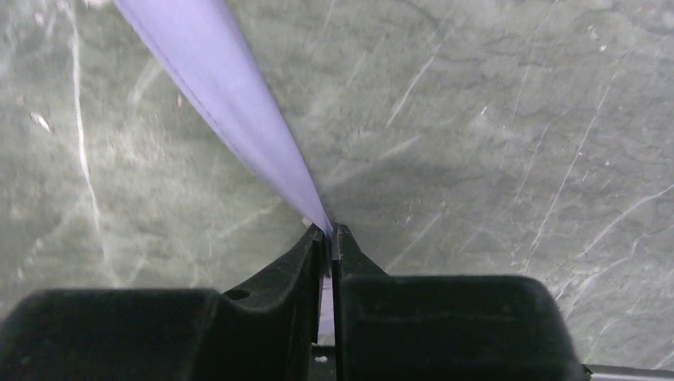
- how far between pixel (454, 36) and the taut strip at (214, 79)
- They're about 90 mm apart.
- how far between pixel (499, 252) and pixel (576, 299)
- They're about 72 mm apart.
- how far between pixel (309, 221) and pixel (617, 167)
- They're about 154 mm apart.
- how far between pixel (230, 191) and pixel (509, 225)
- They're about 134 mm apart.
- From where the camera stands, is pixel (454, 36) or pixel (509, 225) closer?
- Pixel (454, 36) is in front.
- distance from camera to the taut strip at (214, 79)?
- The camera is 121 mm from the taut strip at (214, 79).
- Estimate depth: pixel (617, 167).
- The depth is 170 mm.
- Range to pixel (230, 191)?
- Estimated at 138 mm.
